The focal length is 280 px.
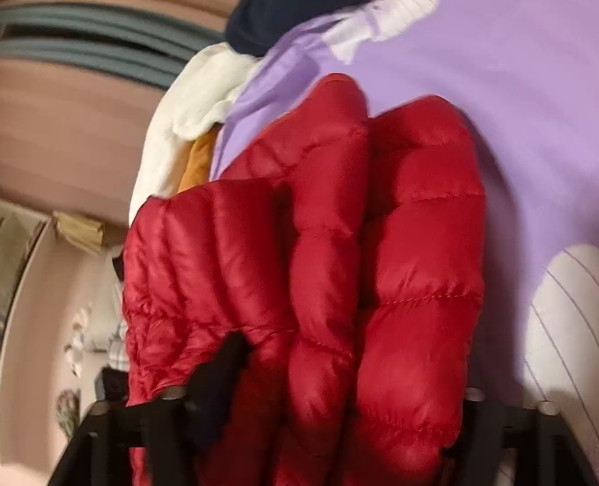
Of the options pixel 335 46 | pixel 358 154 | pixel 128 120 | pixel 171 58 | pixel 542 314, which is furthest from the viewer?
pixel 128 120

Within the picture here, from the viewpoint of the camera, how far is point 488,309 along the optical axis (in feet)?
0.27

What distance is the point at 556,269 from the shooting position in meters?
0.06

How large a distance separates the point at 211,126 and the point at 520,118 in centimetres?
48.0

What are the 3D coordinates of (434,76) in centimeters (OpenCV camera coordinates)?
(8.0, -10.6, 13.6)

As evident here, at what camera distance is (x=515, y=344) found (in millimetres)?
67

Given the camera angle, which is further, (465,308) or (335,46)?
(335,46)

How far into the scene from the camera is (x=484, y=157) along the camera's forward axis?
0.10m

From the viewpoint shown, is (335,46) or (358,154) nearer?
(358,154)

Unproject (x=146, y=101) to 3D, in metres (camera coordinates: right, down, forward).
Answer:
(-0.733, -0.677, 1.043)

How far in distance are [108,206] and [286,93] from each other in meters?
1.57

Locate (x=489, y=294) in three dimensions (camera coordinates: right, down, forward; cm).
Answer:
(6.9, 1.8, 8.3)

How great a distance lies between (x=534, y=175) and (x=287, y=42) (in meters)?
0.38

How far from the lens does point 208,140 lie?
0.47m

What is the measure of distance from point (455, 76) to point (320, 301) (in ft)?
0.47

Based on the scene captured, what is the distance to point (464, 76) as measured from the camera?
11.3 centimetres

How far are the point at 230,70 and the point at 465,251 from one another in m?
0.52

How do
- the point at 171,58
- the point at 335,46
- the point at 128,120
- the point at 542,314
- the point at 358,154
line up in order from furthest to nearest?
1. the point at 128,120
2. the point at 171,58
3. the point at 335,46
4. the point at 358,154
5. the point at 542,314

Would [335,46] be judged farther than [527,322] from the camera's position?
Yes

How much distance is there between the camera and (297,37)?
31.5cm

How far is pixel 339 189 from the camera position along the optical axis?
0.09 meters

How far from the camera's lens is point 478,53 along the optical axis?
4.12 inches

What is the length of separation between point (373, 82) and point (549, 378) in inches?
9.01
